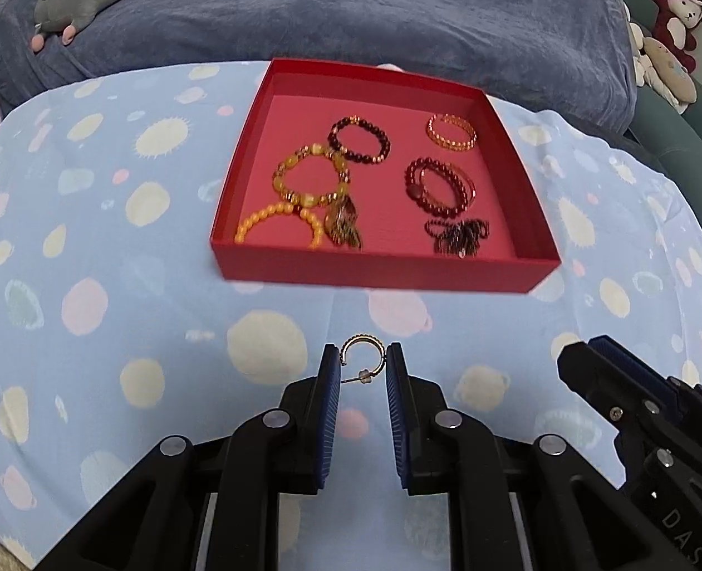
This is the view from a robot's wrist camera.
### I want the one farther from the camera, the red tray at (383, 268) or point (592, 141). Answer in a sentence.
Between the red tray at (383, 268) and point (592, 141), the more distant from the lens is point (592, 141).

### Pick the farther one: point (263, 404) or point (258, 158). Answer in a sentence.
Of the two, point (263, 404) and point (258, 158), the farther is point (258, 158).

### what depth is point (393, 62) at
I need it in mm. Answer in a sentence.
Seen from the camera, point (393, 62) lies at a depth of 731 mm.

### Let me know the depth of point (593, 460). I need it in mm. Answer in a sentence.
Point (593, 460) is at a depth of 196 mm.

